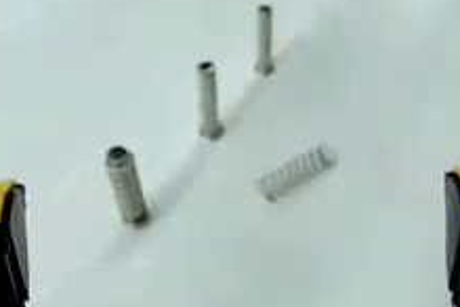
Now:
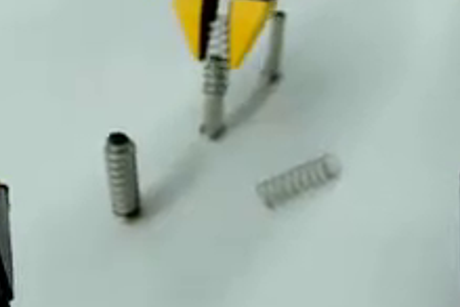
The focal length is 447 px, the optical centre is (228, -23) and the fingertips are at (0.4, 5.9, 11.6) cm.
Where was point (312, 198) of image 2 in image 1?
[310, 189]
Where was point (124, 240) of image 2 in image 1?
[132, 247]
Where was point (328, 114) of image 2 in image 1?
[323, 102]
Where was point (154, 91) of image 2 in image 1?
[152, 95]
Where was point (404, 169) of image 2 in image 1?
[398, 153]
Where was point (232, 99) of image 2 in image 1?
[228, 98]
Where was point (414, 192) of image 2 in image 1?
[408, 176]
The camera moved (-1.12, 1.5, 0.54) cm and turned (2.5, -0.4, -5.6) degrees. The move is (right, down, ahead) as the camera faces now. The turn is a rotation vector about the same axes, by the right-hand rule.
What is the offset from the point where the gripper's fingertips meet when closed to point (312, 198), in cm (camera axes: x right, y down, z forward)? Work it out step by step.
Same point in image 1: (310, 189)
Lens distortion: noticeable, but triangulation still works here
Corrected for the turn = (310, 189) rotated by (-2.5, 0.4, 5.6) degrees = (293, 221)
Shift in y = 221 - 198 = 23 px
Pixels from centre = 221 - (-23) = 244 px
Depth = (focal length · move down - pixels from centre · move ahead) / shift = (447 · 1.5 - 244 · 0.54) / 23 = (670.5 - 131.76) / 23 = 538.74 / 23 = 23.4 cm
Right of the camera ≈ 4.9 cm
Down from the camera ≈ 12.9 cm
Offset = (right, down, depth) - fingertips = (4.9, 12.9, 23.4) - (0.4, 5.9, 11.6) = (4.5, 7.0, 11.8) cm
Between the fingers? no
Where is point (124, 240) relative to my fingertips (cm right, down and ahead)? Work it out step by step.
Same point in image 1: (132, 247)
Lens distortion: too large to triangulate
Depth by eye ≈ 20.2 cm
Right of the camera ≈ -5.5 cm
Down from the camera ≈ 13.9 cm
Offset = (right, down, depth) - fingertips = (-5.5, 13.9, 20.2) - (0.4, 5.9, 11.6) = (-5.9, 8.0, 8.6) cm
Between the fingers? no
